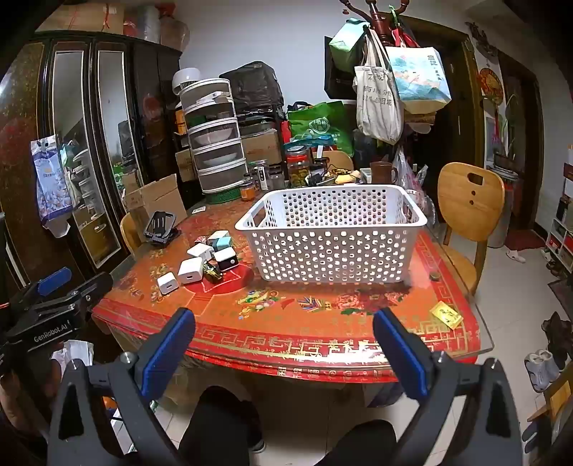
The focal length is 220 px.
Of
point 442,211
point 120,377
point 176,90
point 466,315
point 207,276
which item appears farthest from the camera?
point 176,90

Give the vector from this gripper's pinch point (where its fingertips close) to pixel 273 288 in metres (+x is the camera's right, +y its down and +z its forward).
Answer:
(-0.021, 0.043, 0.277)

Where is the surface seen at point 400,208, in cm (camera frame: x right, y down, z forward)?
(23.9, -7.7, 40.3)

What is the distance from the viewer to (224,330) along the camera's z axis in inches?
13.10

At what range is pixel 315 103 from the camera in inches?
55.83

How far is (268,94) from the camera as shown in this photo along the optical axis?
1158 mm

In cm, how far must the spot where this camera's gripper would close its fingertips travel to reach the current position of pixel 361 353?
19.6

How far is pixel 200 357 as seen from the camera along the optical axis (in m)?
0.301

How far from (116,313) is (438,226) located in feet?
4.843

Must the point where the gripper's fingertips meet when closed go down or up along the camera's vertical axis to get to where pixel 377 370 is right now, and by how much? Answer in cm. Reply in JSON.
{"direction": "down", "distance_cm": 12.5}

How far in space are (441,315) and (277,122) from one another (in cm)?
136.7

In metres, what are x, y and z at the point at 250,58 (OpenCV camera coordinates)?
(-0.269, -1.490, 1.262)

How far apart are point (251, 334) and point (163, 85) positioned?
178.5 centimetres

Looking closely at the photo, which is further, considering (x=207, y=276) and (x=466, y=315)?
(x=207, y=276)

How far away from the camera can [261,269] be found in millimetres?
392

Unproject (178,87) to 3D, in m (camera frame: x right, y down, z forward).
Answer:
(-0.788, -1.185, 1.184)

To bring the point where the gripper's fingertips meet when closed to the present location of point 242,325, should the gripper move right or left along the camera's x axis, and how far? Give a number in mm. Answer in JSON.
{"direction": "left", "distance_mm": 69}

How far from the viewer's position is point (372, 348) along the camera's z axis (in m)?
0.260

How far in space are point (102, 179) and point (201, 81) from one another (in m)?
0.694

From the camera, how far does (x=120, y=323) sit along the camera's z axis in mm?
364

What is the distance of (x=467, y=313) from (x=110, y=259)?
138.9cm

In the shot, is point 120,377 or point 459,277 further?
point 459,277

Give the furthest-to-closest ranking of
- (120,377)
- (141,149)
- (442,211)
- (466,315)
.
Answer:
(141,149), (442,211), (466,315), (120,377)

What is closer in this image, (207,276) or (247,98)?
(207,276)

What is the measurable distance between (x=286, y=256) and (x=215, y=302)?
16.8 cm

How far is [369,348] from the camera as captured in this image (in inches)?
10.24

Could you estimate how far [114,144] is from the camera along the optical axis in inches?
35.71
